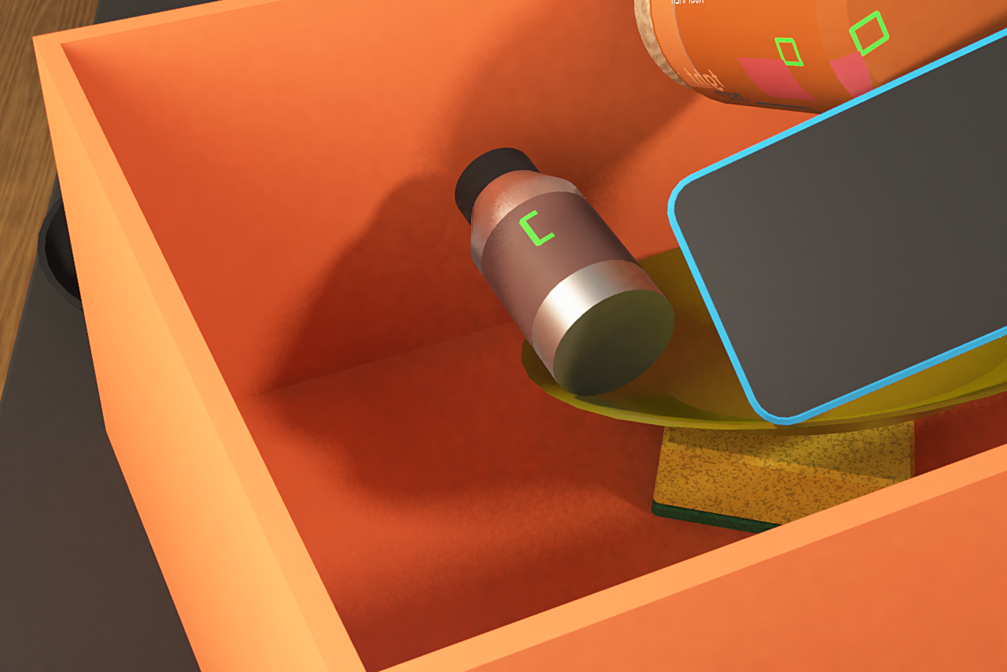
What distance is the bottle at x=562, y=274 from the camera at (cm)? Round it. Return JSON. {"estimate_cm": 47}
Depth reading at the surface at x=274, y=222 (cm)? Round it. Return JSON. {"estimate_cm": 54}
Taking depth into account, what's the distance between the surface at x=274, y=388 and the bottle at x=562, y=274 (cm)? Round it. Return JSON. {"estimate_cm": 17}
What depth would a depth sensor at the camera report for the surface at x=847, y=468 (cm)? Round it. Return JSON. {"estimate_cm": 52}
Which is closest to the camera between the surface at x=518, y=652 and the surface at x=389, y=106? Return JSON. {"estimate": "surface at x=518, y=652"}
What depth would a depth sensor at the camera report for the surface at x=690, y=81 (cm)? Round it. Return JSON. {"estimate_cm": 52}
What's the camera's distance to the surface at x=274, y=388 (cm)? Round it. Return JSON. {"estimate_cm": 59}
